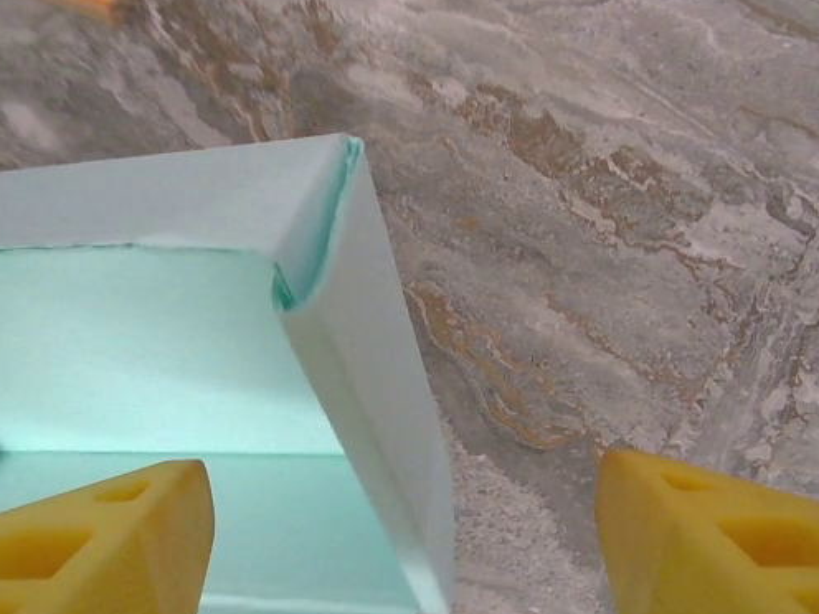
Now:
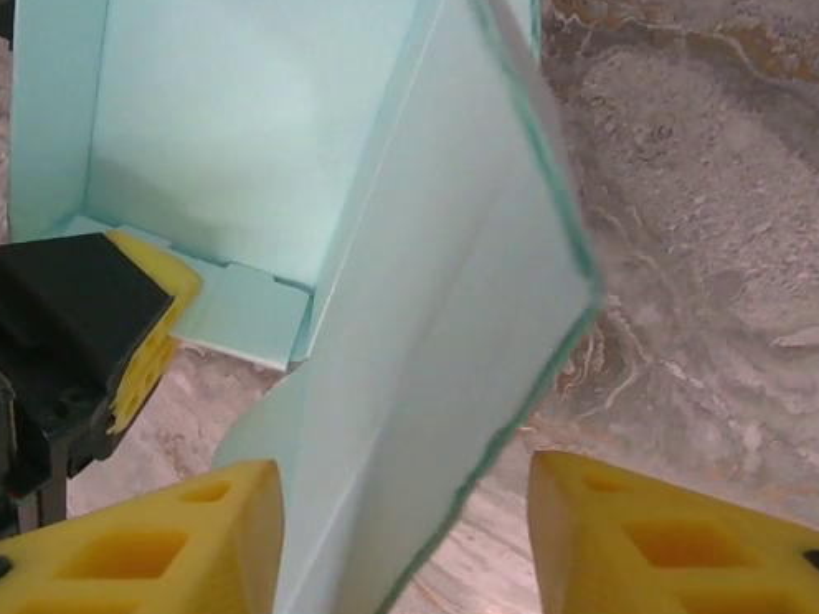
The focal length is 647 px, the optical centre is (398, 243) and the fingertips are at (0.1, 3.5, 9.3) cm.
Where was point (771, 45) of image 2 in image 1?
[447, 316]
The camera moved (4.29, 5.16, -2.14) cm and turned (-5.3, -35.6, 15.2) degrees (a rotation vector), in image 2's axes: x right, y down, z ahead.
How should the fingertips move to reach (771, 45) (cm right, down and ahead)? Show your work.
Same point in image 1: (447, 316)
Lens distortion: small
With the camera's turn undone = (447, 316) rotated by (5.3, 35.6, -15.2) degrees = (949, 182)
Shift in x = 949 - 771 = 178 px
Pixels from centre = 949 - 398 = 551 px
Depth = (focal length * move right - pixels from centre * move ahead) / shift = (647 * 4.29 - 551 * (-2.14)) / 178 = (2775.63 - (-1179.14)) / 178 = 3954.77 / 178 = 22.2 cm
Right of the camera: about 13.0 cm
Down from the camera: about -6.9 cm
Offset = (right, down, depth) - fingertips = (13.0, -6.9, 22.2) - (0.1, 3.5, 9.3) = (12.9, -10.4, 12.9) cm
Would the fingertips close on that exact spot? no
